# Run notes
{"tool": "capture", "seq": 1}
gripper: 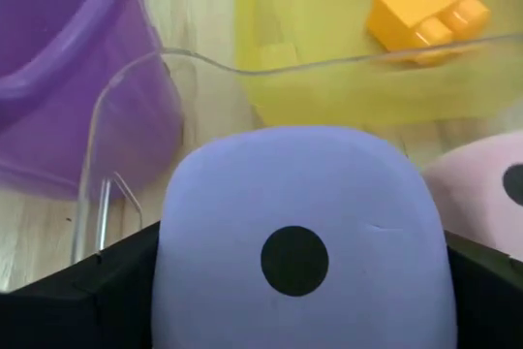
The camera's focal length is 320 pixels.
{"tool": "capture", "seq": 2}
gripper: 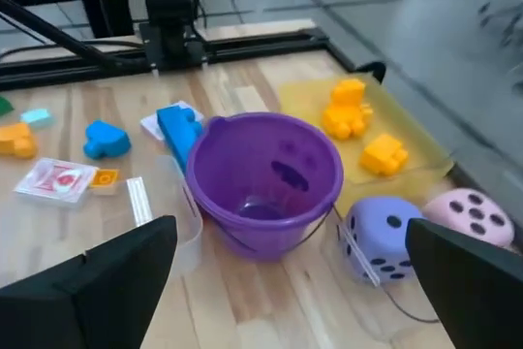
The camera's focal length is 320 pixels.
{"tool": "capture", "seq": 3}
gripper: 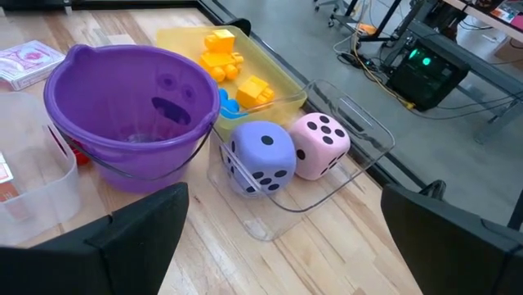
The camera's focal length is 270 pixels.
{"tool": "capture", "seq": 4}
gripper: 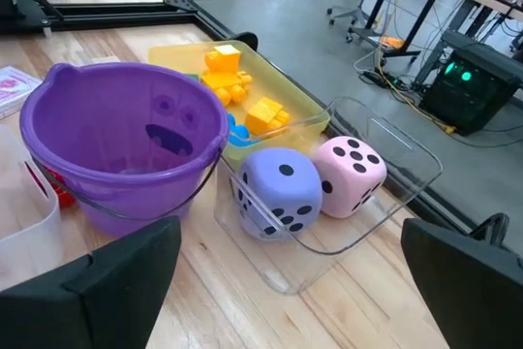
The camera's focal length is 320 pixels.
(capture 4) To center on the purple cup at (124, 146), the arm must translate left.
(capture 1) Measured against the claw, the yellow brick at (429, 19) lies right.
